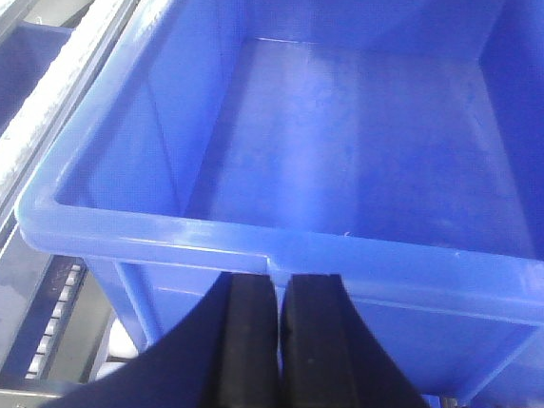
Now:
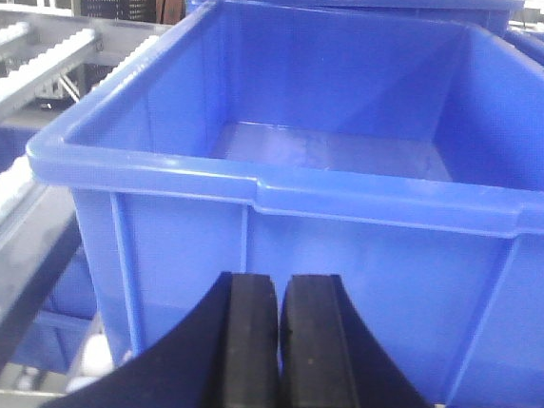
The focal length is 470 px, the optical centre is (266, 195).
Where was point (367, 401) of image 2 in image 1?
on the gripper
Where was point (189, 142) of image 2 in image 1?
[203, 92]
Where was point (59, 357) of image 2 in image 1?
hidden
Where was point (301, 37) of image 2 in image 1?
out of view
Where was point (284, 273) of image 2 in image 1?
hidden
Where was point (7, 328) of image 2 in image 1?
[34, 317]
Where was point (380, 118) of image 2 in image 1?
[421, 35]
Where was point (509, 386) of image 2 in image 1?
[523, 395]
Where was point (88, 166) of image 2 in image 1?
[83, 239]
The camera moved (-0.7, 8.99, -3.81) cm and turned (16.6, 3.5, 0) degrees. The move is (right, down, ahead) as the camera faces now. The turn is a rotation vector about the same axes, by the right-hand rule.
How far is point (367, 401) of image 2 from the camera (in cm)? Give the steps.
Same point in image 1: it moves with the camera, so can't triangulate
Depth by eye ≈ 7.3 cm
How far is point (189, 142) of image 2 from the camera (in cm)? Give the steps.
Same point in image 1: (203, 92)
Lens distortion: small
Corrected for the turn = (203, 92) rotated by (-16.6, -3.5, 0) degrees = (175, 230)
Shift in y = 230 - 142 = 88 px
Pixels from centre = 230 - 195 = 35 px
Depth = (focal length · move down - pixels from centre · move ahead) / shift = (470 · 8.99 - 35 · (-3.81)) / 88 = (4225.3 - (-133.35)) / 88 = 4358.65 / 88 = 49.5 cm
